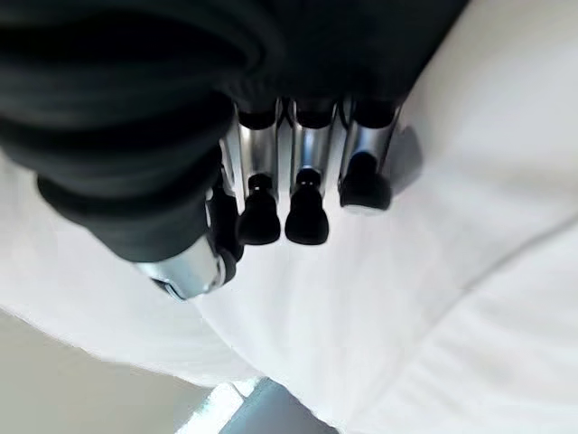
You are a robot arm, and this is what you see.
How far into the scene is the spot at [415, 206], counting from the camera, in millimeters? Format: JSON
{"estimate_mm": 117}
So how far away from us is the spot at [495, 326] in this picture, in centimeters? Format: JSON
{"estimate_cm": 12.1}
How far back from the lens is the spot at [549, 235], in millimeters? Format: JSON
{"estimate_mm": 85}
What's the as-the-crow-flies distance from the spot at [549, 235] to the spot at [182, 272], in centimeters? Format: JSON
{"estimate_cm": 11.1}
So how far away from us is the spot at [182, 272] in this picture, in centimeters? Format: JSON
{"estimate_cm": 8.5}
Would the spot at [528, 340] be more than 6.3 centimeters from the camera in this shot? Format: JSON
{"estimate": true}
